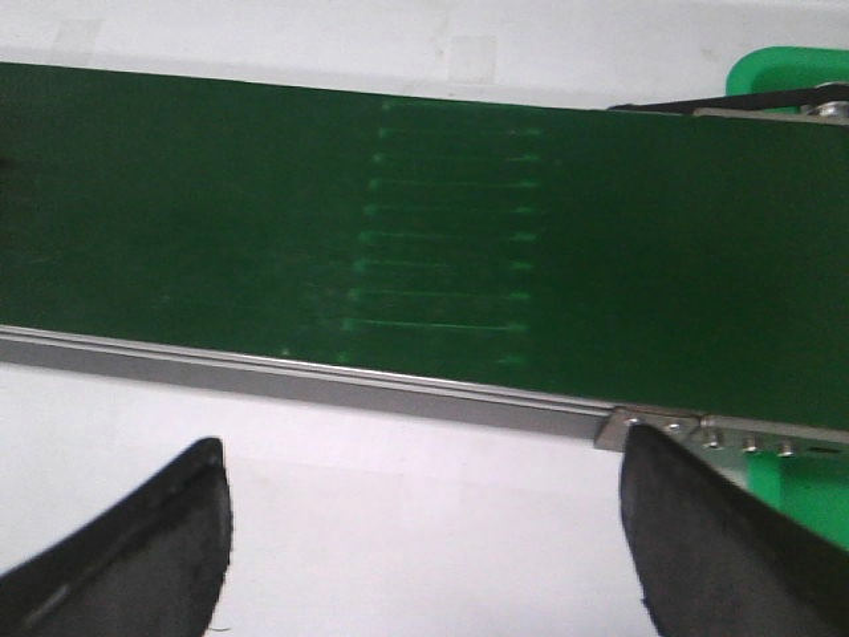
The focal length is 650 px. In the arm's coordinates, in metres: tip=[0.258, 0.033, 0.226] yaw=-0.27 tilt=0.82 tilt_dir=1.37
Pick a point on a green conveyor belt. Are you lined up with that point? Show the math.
Green conveyor belt: pixel (655, 259)
Where the gripper would land if lowered vertically: (472, 572)
Gap right in the image ≈ 0.090 m
Gap up in the image ≈ 0.124 m
Image right, in the arm's axes = (cos(yaw), sin(yaw)) = (cos(-0.27), sin(-0.27)) = (0.964, -0.267)
Image up, in the arm's axes = (-sin(yaw), cos(yaw)) = (0.267, 0.964)
Move = gap right × image right + gap up × image up = 0.090 × (0.964, -0.267) + 0.124 × (0.267, 0.964) = (0.120, 0.096) m
New position = tip + move = (0.258, 0.033) + (0.120, 0.096) = (0.378, 0.129) m
Length of the move = √(0.120² + 0.096²) = 0.154 m
Lined up (within 0.02 m)? 0.154 ≥ 0.02, so no
